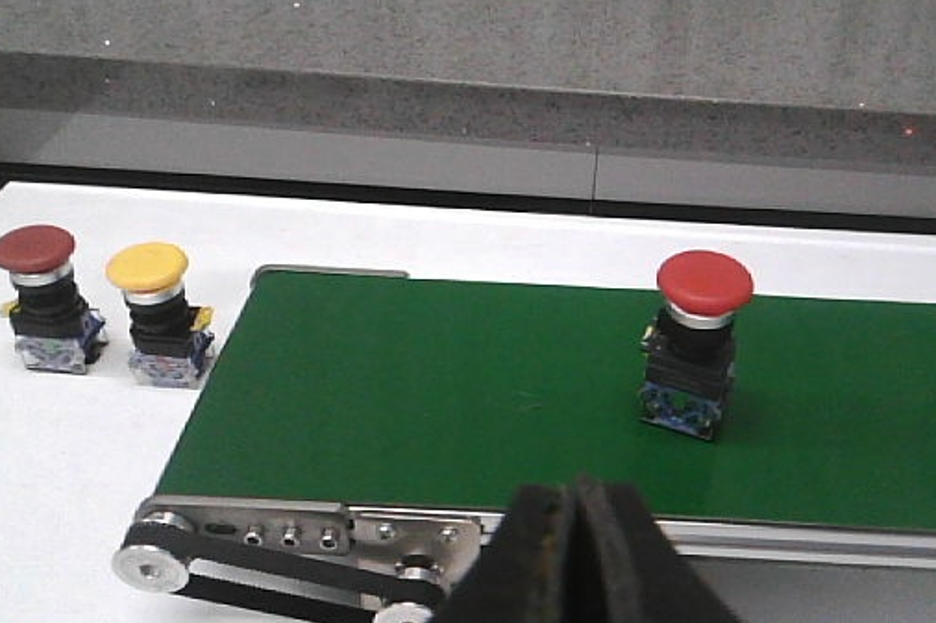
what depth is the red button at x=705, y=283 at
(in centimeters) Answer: Depth: 35.6 centimeters.
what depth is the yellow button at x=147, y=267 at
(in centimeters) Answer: Depth: 45.8 centimeters.
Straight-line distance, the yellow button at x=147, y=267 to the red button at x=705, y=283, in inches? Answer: It's about 11.2 inches.
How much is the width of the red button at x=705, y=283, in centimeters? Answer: It measures about 3.8 centimeters.
